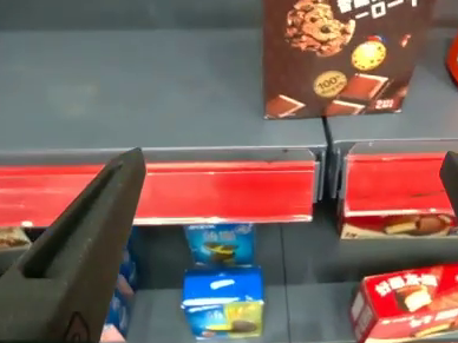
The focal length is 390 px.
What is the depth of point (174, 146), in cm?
23.1
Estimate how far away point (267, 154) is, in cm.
23.1
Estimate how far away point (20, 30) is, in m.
0.315
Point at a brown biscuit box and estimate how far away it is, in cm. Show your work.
Position in the image: (347, 10)
Edge pixels: (263, 40), (423, 40)
Size in the image = 423 - 263 = 160 px
True size ~ 8.8 cm
Depth = focal length * true size / size in the image = 390 * 8.8 / 160 = 21.5 cm
